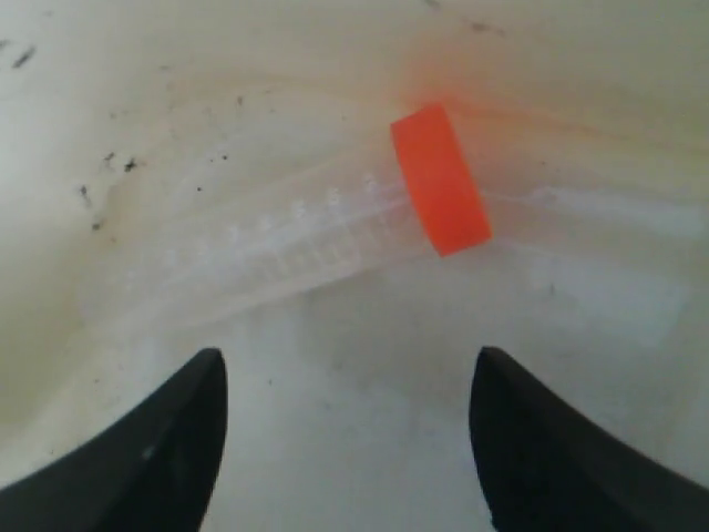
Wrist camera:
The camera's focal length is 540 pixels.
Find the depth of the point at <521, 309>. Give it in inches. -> About 5.6 inches
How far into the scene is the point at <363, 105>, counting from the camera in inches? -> About 5.8 inches
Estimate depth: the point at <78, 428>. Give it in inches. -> About 6.6 inches
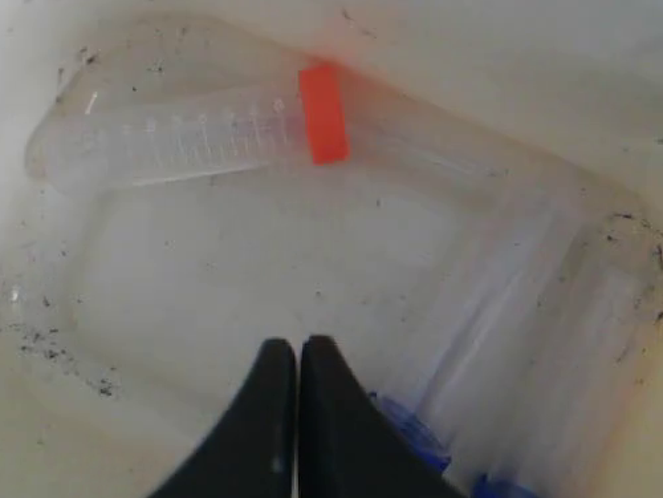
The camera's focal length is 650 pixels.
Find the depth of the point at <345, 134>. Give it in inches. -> About 9.3 inches
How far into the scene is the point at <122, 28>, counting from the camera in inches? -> About 9.2 inches
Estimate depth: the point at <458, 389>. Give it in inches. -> About 10.0 inches
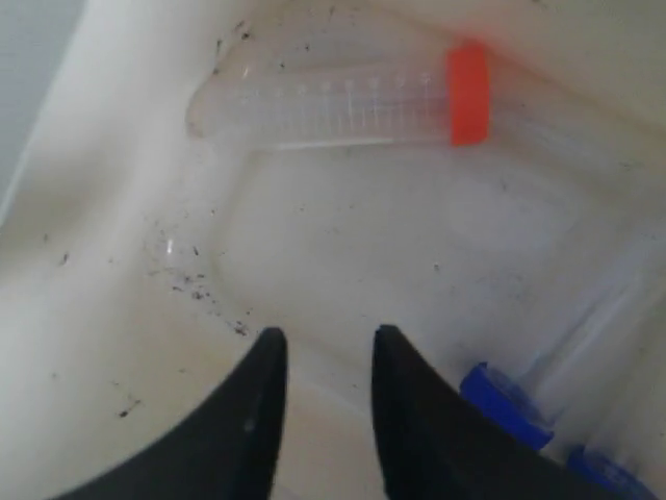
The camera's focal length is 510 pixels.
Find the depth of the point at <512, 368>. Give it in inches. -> About 8.2 inches
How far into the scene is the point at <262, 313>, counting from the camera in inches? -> About 8.9 inches
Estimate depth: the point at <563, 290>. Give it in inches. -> About 8.0 inches
